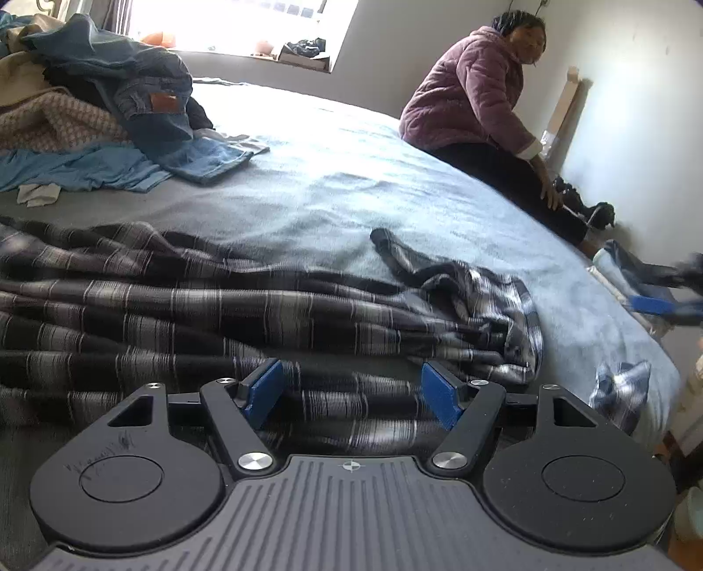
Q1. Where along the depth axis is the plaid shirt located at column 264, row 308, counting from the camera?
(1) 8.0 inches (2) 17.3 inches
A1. (1) 8.0 inches

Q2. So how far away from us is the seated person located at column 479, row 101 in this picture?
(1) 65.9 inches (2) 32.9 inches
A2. (2) 32.9 inches

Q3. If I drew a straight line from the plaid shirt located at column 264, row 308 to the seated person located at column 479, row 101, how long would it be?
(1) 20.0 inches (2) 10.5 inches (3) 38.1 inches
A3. (3) 38.1 inches

